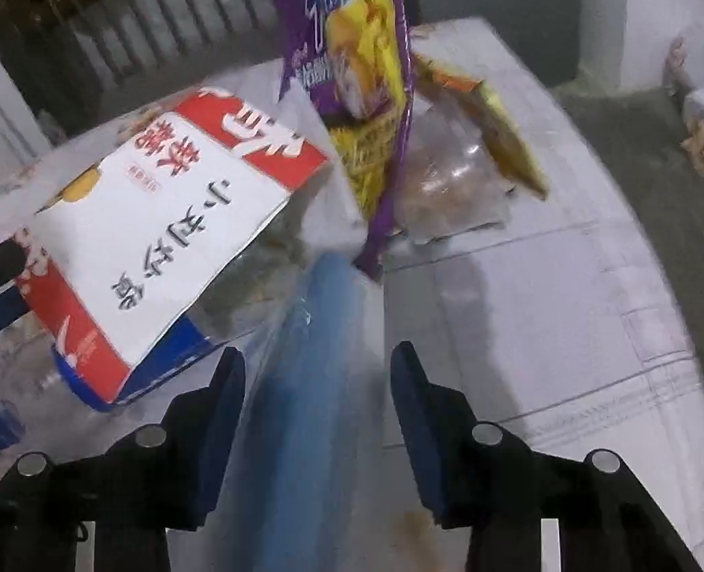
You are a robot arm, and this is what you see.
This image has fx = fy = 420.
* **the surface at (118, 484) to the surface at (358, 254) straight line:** 15.3 cm
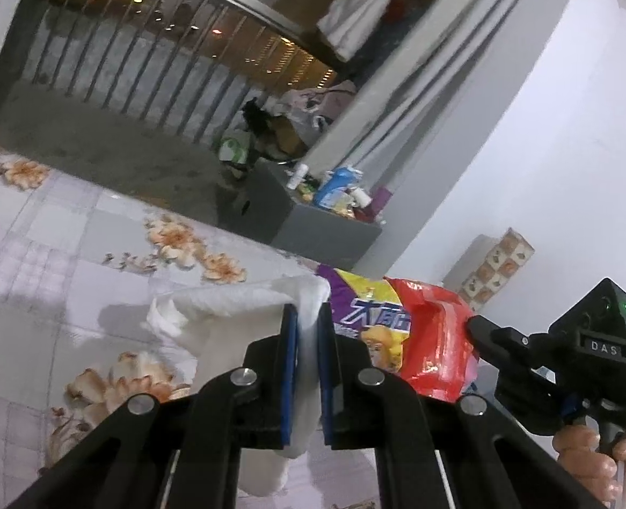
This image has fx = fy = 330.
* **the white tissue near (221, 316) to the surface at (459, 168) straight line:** 146.9 cm
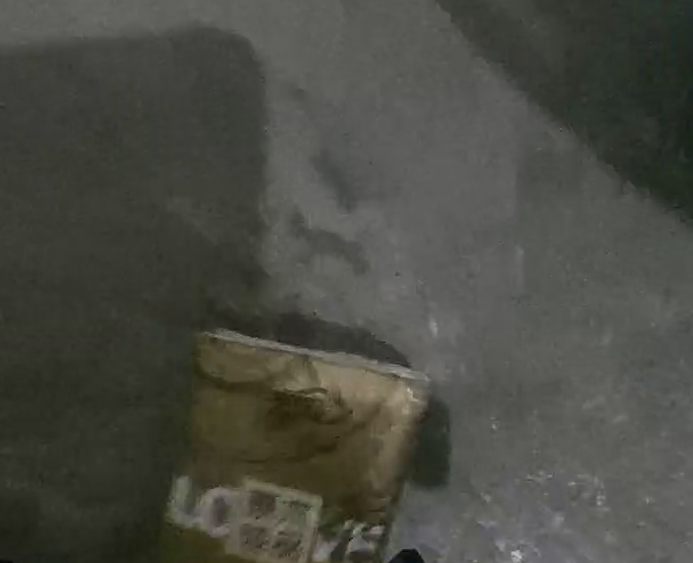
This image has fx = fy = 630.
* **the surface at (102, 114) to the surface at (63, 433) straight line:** 8.8 cm
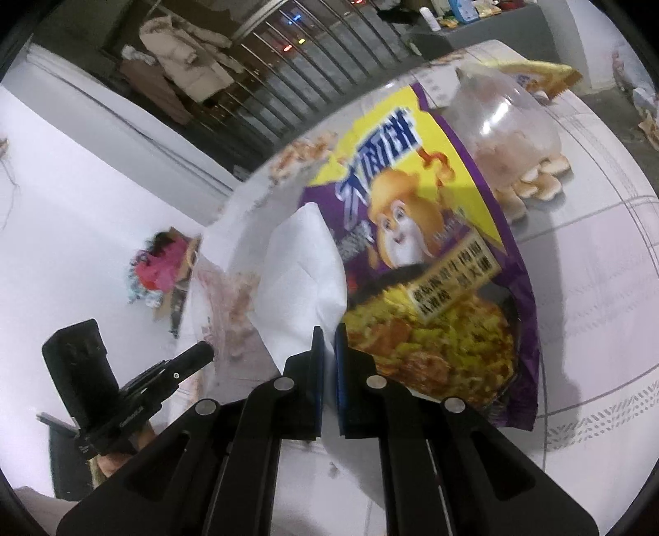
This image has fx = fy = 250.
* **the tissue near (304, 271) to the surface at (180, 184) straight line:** 140.7 cm
